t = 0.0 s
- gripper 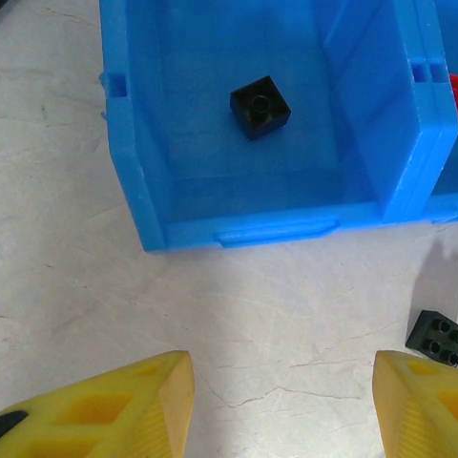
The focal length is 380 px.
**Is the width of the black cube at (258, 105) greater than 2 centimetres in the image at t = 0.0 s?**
yep

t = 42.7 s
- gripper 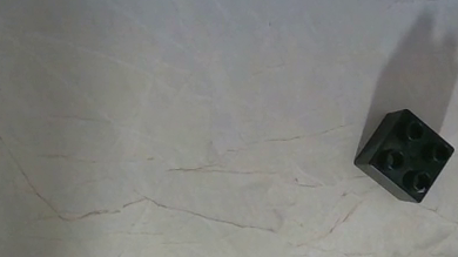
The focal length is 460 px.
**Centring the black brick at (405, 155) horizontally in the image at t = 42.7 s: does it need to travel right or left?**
left

